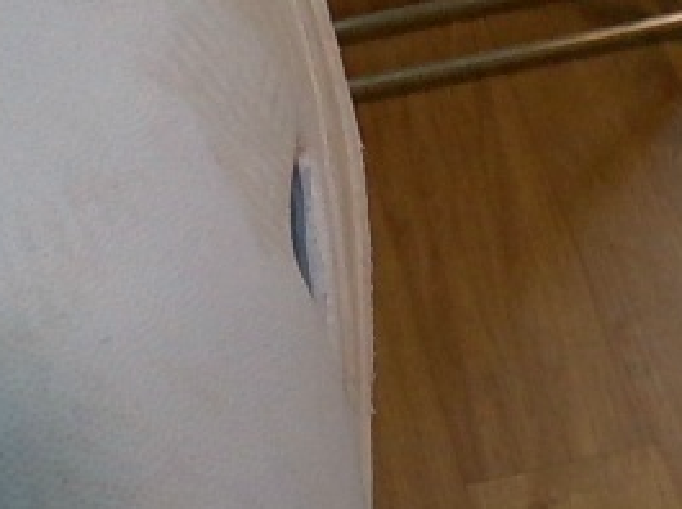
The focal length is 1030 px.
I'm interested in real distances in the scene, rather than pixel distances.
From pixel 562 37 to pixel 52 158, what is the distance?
2.217 feet

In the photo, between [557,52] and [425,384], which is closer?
[425,384]

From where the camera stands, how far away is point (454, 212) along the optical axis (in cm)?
64.3

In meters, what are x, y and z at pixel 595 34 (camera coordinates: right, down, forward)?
(0.167, -0.144, 0.701)

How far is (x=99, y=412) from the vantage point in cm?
6.5

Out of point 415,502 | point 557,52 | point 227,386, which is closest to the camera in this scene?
point 227,386

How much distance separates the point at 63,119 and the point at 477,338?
531mm

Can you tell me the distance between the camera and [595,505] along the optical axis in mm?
532

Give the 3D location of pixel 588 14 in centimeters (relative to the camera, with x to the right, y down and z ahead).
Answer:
(16.7, -16.3, 72.5)

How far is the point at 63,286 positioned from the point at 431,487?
496 millimetres

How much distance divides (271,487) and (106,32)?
38mm

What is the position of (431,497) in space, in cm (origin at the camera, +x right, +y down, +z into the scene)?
(4.7, 12.9, 54.0)

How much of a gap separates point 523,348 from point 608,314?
5.3 centimetres

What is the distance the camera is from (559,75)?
699 mm

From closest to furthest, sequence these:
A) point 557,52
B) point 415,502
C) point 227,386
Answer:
point 227,386, point 415,502, point 557,52

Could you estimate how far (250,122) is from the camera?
88 millimetres

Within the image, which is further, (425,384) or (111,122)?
(425,384)

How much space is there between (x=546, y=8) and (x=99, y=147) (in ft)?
2.28

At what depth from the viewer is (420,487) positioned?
54.3 centimetres

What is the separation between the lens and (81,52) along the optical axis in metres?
0.08

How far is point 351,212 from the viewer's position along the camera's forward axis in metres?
0.11

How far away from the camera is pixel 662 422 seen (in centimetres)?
55.5

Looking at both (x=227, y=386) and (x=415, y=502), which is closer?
(x=227, y=386)
